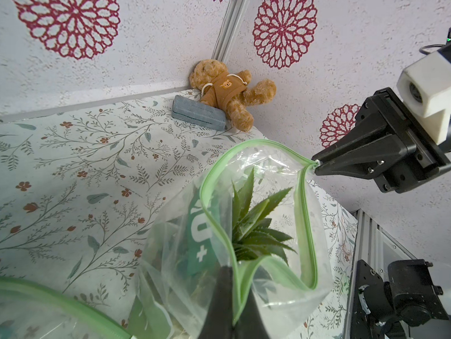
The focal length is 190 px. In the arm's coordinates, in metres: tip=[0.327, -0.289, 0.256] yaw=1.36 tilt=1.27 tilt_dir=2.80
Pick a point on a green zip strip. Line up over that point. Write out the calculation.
Green zip strip: at (96, 320)
Spot straight below the gripper: (165, 332)
Offset right in the image ≈ -0.086 m
Offset up in the image ≈ 0.007 m
Image right, in the arm's axes = (cos(yaw), sin(yaw)) = (cos(1.36), sin(1.36)) = (0.209, 0.978)
Image up, in the arm's axes = (-sin(yaw), cos(yaw)) = (-0.978, 0.209)
Move = offset right × image right + offset up × image up = -0.086 × (0.209, 0.978) + 0.007 × (-0.978, 0.209) = (-0.025, -0.083) m
Goal = tip + move = (0.327, -0.289) + (-0.025, -0.083) = (0.302, -0.372) m
Length of the move = √((-0.025)² + (-0.083)²) = 0.087 m
Already lined up (within 0.02 m)? 0.087 ≥ 0.02, so no
